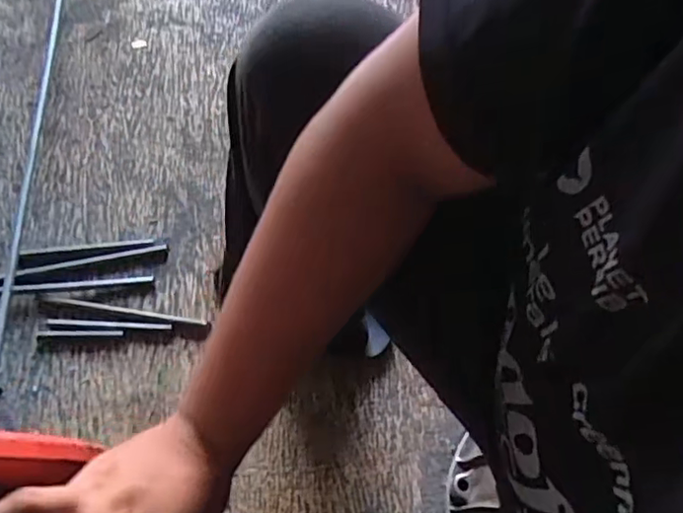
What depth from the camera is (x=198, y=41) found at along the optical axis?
1040mm

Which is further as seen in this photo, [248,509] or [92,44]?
[92,44]

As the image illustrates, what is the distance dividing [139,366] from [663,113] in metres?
0.706

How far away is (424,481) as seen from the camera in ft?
2.290

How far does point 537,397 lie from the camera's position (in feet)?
0.898

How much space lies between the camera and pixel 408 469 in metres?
0.704

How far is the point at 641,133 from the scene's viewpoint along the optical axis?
7.38 inches

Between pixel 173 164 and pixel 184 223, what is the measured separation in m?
0.113

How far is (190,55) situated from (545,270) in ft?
3.012

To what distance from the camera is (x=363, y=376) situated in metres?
0.750

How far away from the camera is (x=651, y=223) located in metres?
0.185

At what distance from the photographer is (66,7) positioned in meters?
1.057

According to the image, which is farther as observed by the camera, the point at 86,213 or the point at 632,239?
the point at 86,213

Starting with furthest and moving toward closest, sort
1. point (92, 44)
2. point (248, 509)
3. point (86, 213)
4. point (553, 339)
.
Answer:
point (92, 44) > point (86, 213) > point (248, 509) > point (553, 339)

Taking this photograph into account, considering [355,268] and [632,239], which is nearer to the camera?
[632,239]

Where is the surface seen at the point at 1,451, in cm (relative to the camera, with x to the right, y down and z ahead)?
(-21.6, 12.4, 36.7)

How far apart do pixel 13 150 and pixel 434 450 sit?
2.556 feet

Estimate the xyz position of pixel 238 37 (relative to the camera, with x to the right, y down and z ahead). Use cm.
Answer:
(-18.8, -39.8, 105.3)

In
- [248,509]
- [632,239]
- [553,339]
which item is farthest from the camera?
[248,509]

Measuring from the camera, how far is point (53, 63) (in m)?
1.001

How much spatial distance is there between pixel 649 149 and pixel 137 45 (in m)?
1.024

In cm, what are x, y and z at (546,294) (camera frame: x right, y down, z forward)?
(8.8, 1.6, 24.8)

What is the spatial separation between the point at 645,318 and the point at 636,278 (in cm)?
1.3
